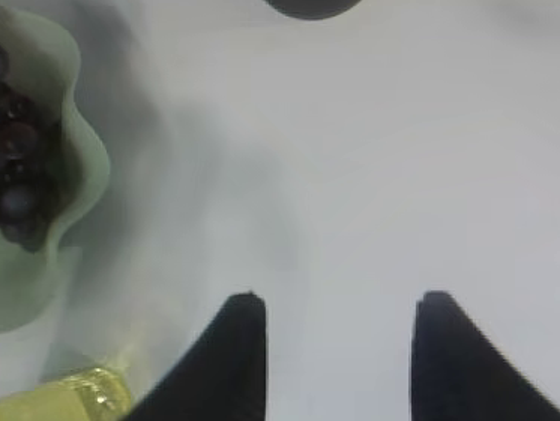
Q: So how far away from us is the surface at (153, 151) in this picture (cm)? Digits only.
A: 43.7
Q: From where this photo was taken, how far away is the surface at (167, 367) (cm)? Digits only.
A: 42.5
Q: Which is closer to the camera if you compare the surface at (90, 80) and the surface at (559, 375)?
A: surface at (559, 375)
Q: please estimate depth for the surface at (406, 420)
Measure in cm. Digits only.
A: 39.7
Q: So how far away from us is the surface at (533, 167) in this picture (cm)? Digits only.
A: 39.3
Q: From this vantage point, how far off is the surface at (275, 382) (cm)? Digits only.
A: 41.2
